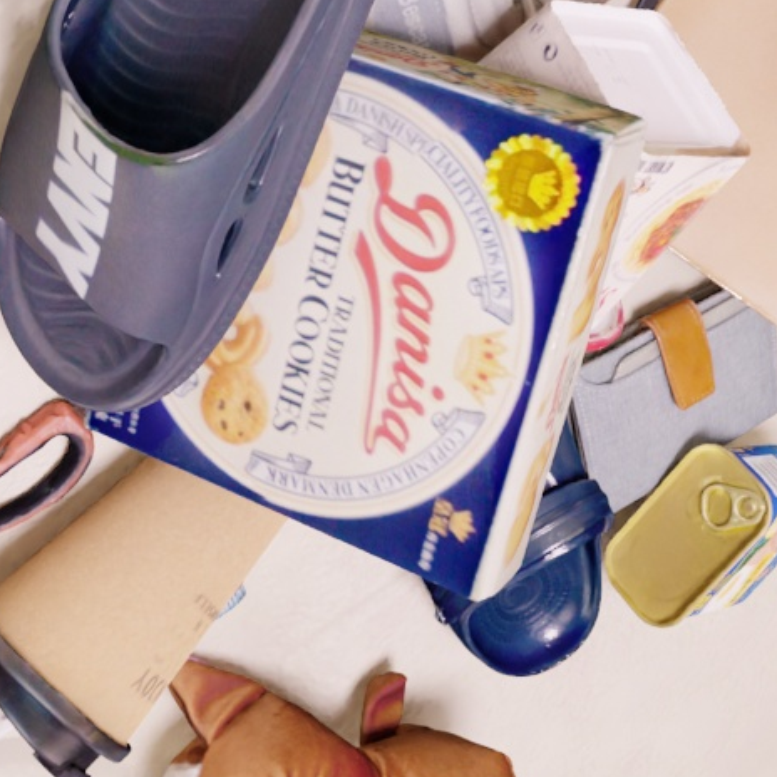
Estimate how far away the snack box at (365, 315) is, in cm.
57.5
